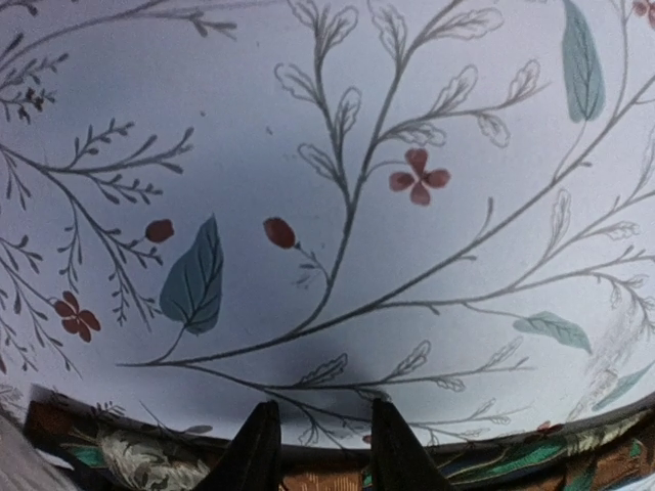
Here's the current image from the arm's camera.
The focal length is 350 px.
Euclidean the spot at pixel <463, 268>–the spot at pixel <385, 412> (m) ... 0.042
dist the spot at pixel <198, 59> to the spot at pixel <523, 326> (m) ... 0.104
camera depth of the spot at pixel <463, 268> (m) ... 0.077
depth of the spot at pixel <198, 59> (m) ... 0.067
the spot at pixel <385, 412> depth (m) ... 0.082
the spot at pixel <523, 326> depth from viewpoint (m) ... 0.081
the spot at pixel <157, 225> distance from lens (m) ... 0.080
